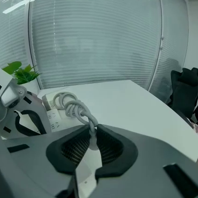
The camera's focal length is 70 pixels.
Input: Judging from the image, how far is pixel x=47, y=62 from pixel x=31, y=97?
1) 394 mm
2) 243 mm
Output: 1)
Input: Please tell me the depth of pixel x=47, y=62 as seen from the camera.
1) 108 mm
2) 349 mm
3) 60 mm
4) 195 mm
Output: 2)
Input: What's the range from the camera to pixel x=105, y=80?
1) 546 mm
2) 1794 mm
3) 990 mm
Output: 1)
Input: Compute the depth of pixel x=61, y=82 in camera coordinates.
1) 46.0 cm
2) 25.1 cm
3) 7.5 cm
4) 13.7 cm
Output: 1)
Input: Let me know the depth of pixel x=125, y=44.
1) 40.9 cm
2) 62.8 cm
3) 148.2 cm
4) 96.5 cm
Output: 1)
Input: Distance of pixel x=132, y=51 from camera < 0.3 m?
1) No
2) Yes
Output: 1)
